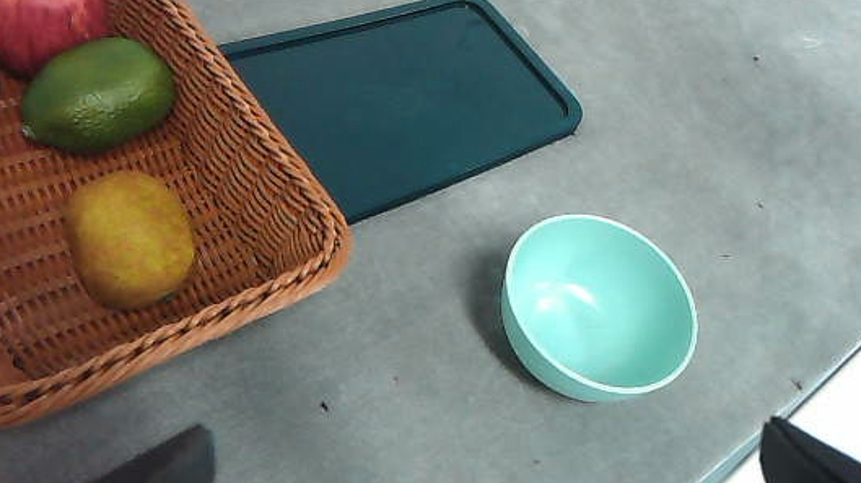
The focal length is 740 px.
Input: how far are the fingertips from the brown wicker basket at (39, 348)?
A) 0.610 m
B) 0.326 m
Output: B)
Input: Tell me how far into the scene the bowl at (596, 304) sits, measured from the camera.
A) 0.481 m
B) 0.681 m
C) 0.340 m
Output: A)
Input: In the gripper's frame of reference, is the green fruit at (100, 93) up or down from the jaws' axis, and how much, in meters?
Output: 0.018 m up
Input: Distance the end effector must still advance to come level with the green fruit at (100, 93)?
A) 0.066 m
B) 0.140 m
C) 0.297 m
D) 0.629 m
Output: C)
